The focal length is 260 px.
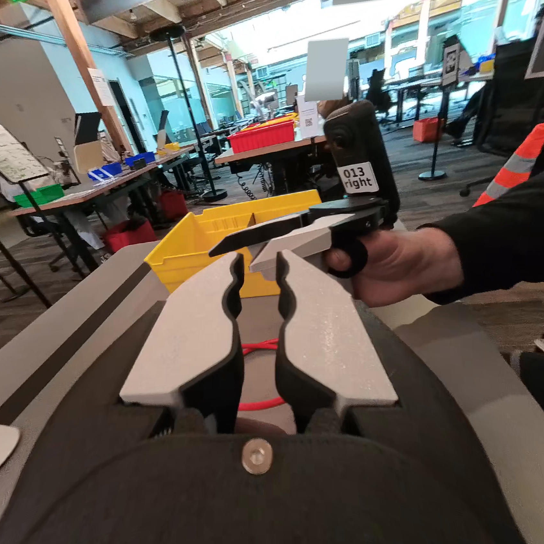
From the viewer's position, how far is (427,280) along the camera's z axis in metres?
0.268

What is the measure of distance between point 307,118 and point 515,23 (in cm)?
567.2

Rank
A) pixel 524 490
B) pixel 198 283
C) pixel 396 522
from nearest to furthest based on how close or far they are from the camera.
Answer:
pixel 396 522 → pixel 198 283 → pixel 524 490

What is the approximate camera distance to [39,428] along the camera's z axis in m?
0.298

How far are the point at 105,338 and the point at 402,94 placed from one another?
249.70 inches

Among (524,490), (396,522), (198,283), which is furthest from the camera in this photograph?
(524,490)

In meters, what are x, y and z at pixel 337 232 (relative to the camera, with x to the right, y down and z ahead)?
(0.047, -0.029, 0.193)

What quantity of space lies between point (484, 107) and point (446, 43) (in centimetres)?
100.7

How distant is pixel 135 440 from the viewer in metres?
0.053

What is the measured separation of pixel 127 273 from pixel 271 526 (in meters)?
0.669

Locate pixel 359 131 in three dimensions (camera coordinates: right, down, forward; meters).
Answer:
(0.073, -0.120, 0.227)

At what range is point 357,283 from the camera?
270mm

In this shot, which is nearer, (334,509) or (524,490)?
(334,509)

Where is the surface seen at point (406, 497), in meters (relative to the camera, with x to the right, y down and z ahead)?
(0.023, 0.038, 0.044)

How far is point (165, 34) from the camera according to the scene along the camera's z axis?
9.332 ft

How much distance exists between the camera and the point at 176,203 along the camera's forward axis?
11.153 ft

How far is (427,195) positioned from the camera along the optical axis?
98.71 inches

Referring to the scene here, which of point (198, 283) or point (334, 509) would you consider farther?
point (198, 283)

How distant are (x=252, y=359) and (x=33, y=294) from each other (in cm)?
300.7

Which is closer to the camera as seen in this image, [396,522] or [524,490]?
[396,522]

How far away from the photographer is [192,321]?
0.271ft

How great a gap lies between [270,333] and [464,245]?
243mm

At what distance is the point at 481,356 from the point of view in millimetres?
281
